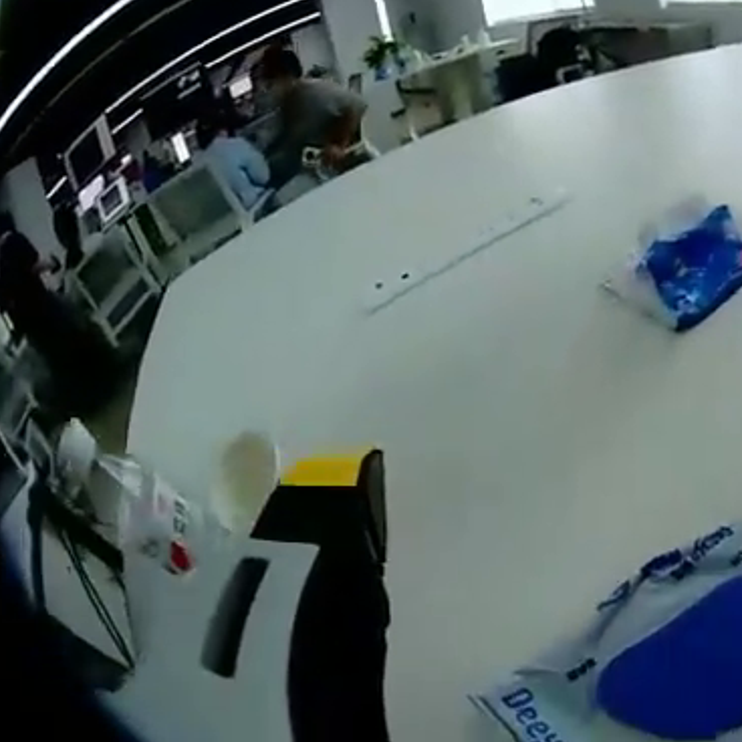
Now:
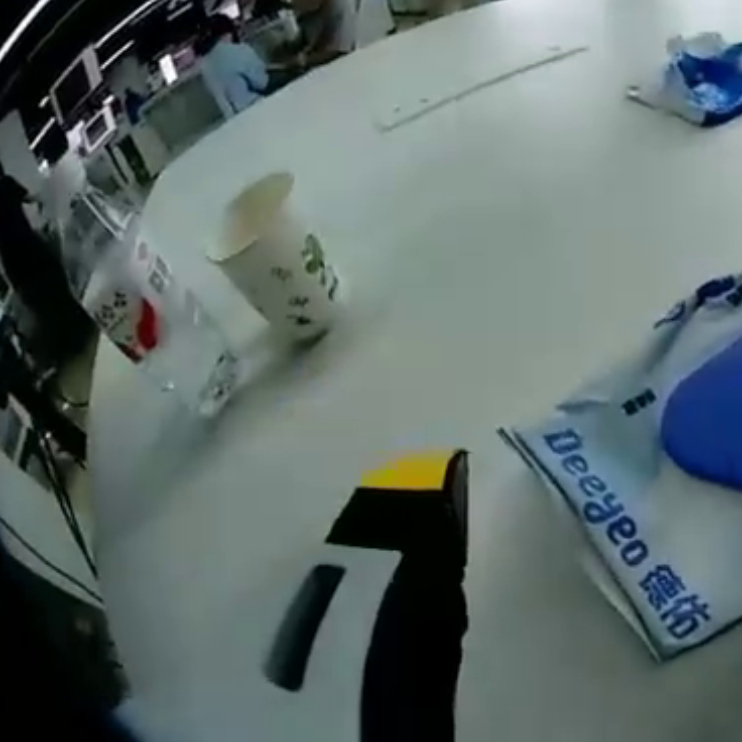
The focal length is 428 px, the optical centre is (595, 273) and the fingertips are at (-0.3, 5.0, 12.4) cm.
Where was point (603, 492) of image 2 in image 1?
[546, 733]
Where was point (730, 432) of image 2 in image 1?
[660, 697]
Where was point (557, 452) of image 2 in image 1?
[512, 707]
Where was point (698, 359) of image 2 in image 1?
[638, 634]
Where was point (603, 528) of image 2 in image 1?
out of view
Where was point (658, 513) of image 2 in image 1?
out of view
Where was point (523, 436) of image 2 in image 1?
[485, 698]
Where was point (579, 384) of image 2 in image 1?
[532, 656]
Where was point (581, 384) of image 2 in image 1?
[534, 656]
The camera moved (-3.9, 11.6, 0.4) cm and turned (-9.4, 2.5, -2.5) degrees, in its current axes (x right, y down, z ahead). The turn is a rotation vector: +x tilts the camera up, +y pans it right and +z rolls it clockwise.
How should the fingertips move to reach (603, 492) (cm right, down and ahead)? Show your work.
Same point in image 1: (546, 733)
Lens distortion: too large to triangulate
Depth by eye ~ 13.5 cm
Right of the camera ~ 0.3 cm
Down from the camera ~ 7.6 cm
From the fingertips = (right, down, depth) - fingertips = (0.3, 7.6, 13.5) - (-0.3, 5.0, 12.4) = (0.6, 2.6, 1.1) cm
Between the fingers? no
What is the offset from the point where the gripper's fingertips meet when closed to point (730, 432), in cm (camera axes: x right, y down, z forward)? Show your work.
Same point in image 1: (660, 697)
Lens distortion: too large to triangulate
Depth by eye ~ 15.1 cm
Right of the camera ~ 5.2 cm
Down from the camera ~ 6.1 cm
From the fingertips = (right, down, depth) - fingertips = (5.2, 6.1, 15.1) - (-0.3, 5.0, 12.4) = (5.5, 1.1, 2.7) cm
Between the fingers? no
